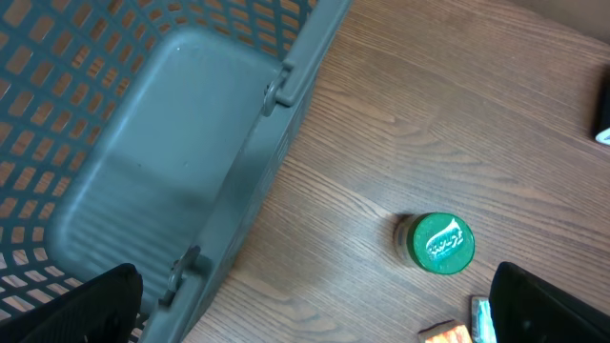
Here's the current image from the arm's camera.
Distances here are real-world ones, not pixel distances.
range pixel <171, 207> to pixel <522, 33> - 567 millimeters
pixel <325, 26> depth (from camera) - 159 millimeters
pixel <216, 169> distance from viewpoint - 419 millimeters
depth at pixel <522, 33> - 459 millimeters
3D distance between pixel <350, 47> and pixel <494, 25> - 221 millimeters
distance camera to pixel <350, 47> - 461 millimeters
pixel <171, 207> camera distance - 411 millimeters
